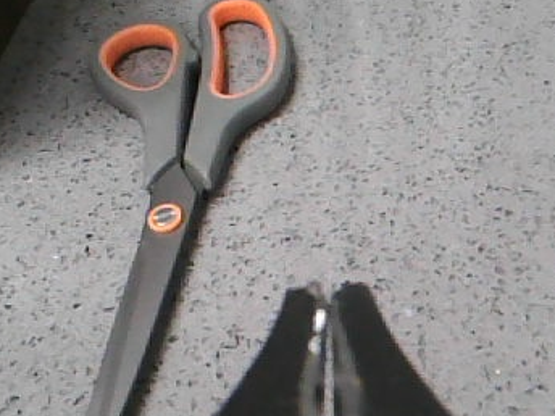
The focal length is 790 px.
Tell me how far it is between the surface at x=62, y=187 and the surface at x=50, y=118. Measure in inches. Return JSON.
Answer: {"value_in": 1.5}
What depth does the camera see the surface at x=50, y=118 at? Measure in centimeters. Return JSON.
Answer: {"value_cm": 30.4}
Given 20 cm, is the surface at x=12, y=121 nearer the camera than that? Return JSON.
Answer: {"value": false}
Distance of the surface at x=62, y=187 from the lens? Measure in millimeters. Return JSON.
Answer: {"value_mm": 278}
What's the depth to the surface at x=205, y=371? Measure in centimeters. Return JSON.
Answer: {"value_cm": 22.2}
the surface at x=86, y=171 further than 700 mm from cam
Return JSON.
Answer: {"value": false}
